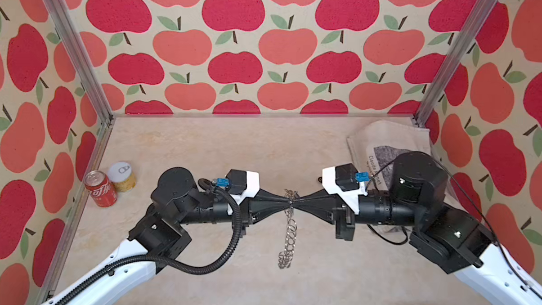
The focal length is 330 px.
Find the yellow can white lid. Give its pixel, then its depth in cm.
(121, 173), 101.2 cm
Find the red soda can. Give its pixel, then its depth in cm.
(103, 191), 93.1 cm
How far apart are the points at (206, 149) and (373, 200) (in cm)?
72.0
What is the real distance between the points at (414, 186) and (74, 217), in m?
0.981
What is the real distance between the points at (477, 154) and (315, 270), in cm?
59.2
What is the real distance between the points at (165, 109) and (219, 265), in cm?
95.2
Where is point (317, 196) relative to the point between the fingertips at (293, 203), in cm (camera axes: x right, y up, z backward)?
3.7, 1.6, 2.7
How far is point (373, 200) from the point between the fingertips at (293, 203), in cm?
13.2
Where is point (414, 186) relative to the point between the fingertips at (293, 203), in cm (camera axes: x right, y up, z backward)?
15.6, 4.2, 11.2
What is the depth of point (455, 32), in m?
1.014
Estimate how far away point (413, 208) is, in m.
0.507
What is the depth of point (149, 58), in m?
1.095
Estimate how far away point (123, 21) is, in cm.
100.8
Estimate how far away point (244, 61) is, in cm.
111.4
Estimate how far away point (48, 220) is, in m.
0.926
